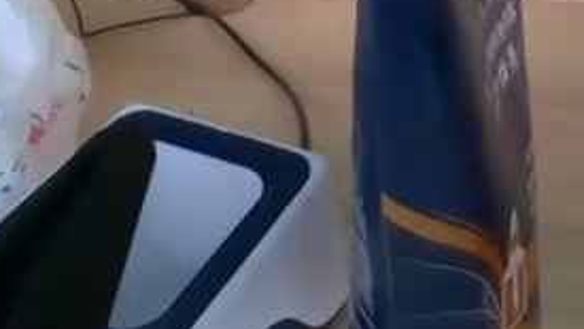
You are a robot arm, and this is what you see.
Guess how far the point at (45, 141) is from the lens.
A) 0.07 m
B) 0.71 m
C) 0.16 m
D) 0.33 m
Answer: D)
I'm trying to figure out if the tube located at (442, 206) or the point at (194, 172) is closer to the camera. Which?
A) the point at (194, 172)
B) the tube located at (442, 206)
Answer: B)
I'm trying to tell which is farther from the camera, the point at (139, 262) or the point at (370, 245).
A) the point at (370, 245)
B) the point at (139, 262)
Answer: B)
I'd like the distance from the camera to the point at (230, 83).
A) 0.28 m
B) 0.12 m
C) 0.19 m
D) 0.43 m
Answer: D)
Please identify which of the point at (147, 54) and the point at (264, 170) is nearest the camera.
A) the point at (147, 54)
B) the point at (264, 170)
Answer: B)
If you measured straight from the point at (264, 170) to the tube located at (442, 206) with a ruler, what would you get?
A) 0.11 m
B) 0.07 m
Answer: A)
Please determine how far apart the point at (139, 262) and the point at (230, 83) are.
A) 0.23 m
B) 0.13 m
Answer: A)
